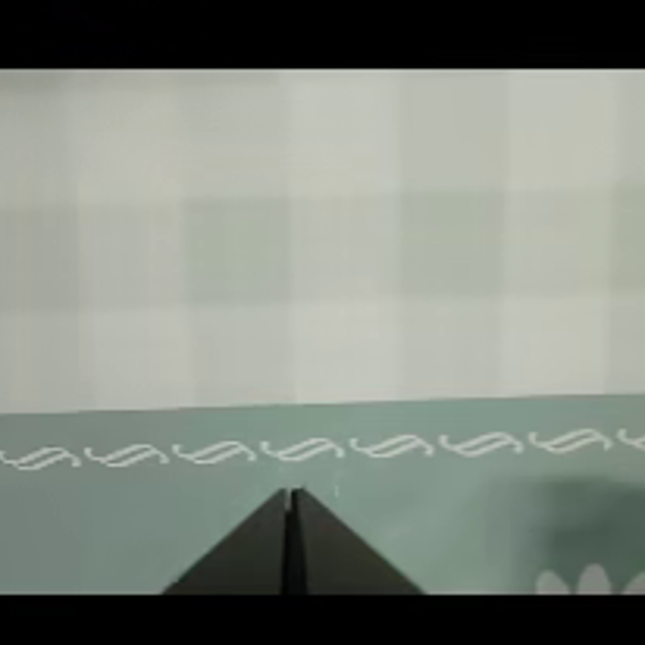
- Find out if the surface at 317,405 is farther than 50 cm from the camera
Yes or no?
- No
- Find out if the surface at 568,562 is farther than 20 cm from the camera
Yes or no?
- Yes
- Find out if the surface at 474,543 is farther than 60 cm from the camera
Yes or no?
- No
- Find out if the surface at 302,414 is farther than 66 cm from the camera
Yes or no?
- No
- Find out if the surface at 98,565 is farther than 10 cm from the camera
Yes or no?
- Yes
- Find out if the surface at 277,305 is farther than 50 cm from the camera
Yes or no?
- No
- Estimate how far from the lens the surface at 324,358 is.
- 28.8 cm
